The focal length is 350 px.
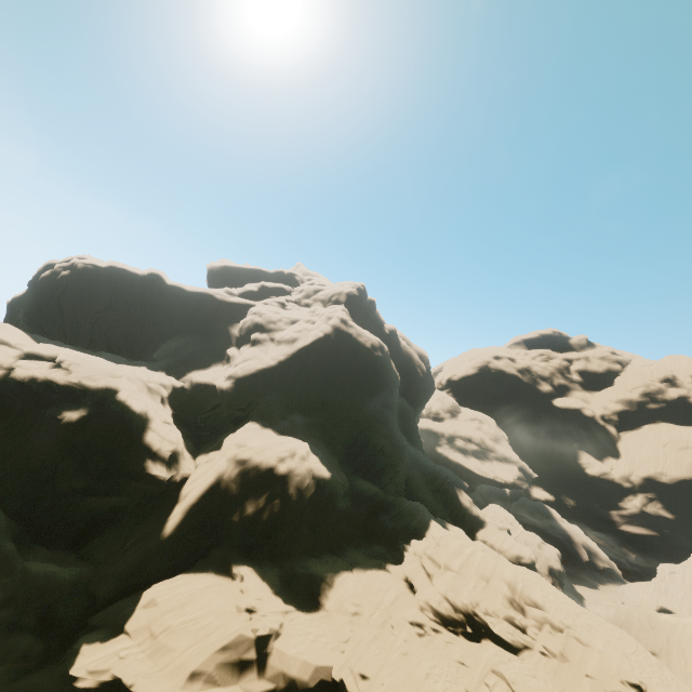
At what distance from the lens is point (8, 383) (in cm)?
2502

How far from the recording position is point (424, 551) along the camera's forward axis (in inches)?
992

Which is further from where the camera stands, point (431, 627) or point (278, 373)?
point (278, 373)

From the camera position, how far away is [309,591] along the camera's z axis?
22000 millimetres

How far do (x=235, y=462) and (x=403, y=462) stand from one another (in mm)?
21682

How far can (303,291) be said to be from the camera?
57375mm

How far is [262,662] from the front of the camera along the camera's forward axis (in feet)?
55.3

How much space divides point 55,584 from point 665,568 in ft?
311

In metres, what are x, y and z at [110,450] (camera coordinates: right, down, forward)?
(-15.69, 6.96, 23.08)

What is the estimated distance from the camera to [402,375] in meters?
64.9

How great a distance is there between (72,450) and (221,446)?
33.1 feet

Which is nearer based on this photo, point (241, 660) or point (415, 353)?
point (241, 660)

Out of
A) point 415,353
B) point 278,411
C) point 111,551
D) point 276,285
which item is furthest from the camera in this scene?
point 415,353

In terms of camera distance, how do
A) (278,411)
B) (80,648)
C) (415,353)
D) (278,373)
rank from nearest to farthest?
(80,648) < (278,411) < (278,373) < (415,353)

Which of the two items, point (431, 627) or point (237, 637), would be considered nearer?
point (237, 637)

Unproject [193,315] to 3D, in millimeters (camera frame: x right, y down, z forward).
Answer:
(-20354, -4100, 46031)

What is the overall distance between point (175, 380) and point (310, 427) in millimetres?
14371

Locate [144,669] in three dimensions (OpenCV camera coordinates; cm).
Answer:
(-905, 1454, 1553)

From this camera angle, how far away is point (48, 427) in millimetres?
23438

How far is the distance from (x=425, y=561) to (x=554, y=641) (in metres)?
7.98

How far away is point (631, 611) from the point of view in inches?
2003

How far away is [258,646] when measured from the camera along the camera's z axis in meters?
17.3

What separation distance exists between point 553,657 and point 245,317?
43140 mm
